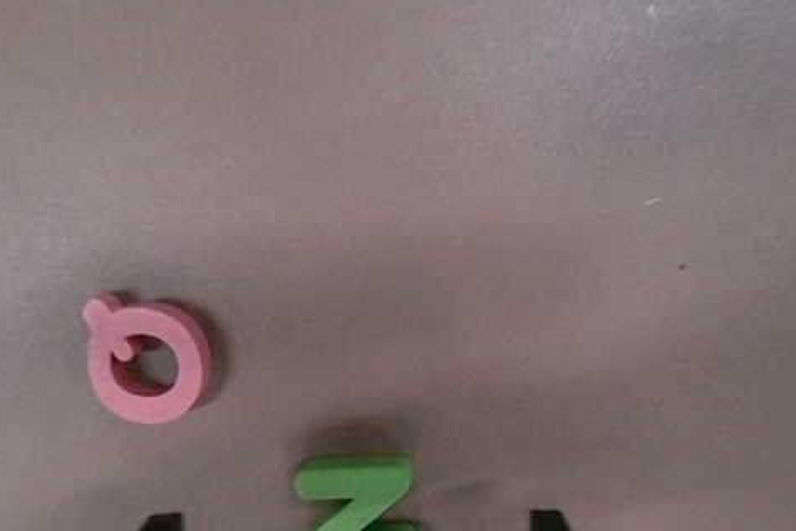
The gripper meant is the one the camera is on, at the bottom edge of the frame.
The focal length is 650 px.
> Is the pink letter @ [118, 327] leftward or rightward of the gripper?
Left.
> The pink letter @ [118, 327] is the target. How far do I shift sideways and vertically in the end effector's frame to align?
0.064 m to the left, 0.049 m up.
